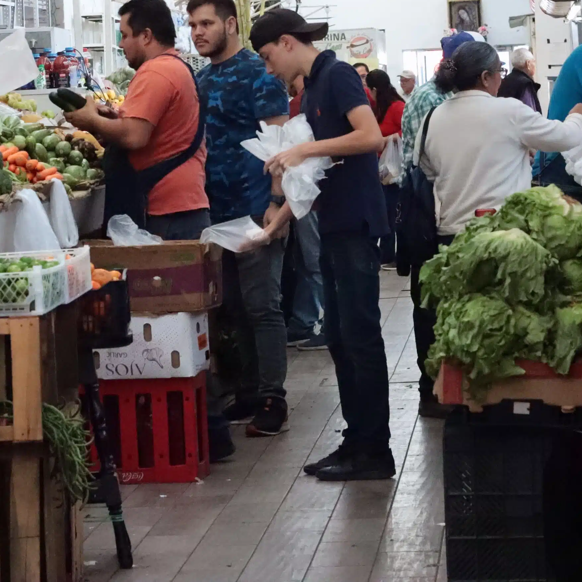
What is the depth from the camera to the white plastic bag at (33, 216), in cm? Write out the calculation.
Edge pixels: (30, 189), (30, 251)
Actual span parallel to the image plane: about 25.2 cm
Apparent span = 251 - 189 = 62 px
Focal length: about 1310 px
Distance from the camera = focal length * actual span / apparent span = 1310 * 25.2 / 62 = 532.5 cm
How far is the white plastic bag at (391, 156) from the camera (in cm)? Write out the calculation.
Edge pixels: (389, 136), (394, 184)
Actual span parallel to the image plane: about 29.0 cm
Apparent span = sqrt((394 - 389)^2 + (184 - 136)^2) = 48 px
Distance from the camera = focal length * actual span / apparent span = 1310 * 29.0 / 48 = 791.5 cm
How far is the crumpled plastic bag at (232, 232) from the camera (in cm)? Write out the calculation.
Edge pixels: (201, 243), (261, 227)
Actual span parallel to the image plane: about 25.2 cm
Apparent span = sqrt((261 - 201)^2 + (243 - 227)^2) = 62 px
Distance from the camera = focal length * actual span / apparent span = 1310 * 25.2 / 62 = 532.5 cm
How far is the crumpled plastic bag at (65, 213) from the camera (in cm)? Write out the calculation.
Edge pixels: (52, 179), (72, 247)
Actual span parallel to the image plane: about 30.8 cm
Apparent span = sqrt((72 - 52)^2 + (247 - 179)^2) = 71 px
Distance from the camera = focal length * actual span / apparent span = 1310 * 30.8 / 71 = 568.3 cm
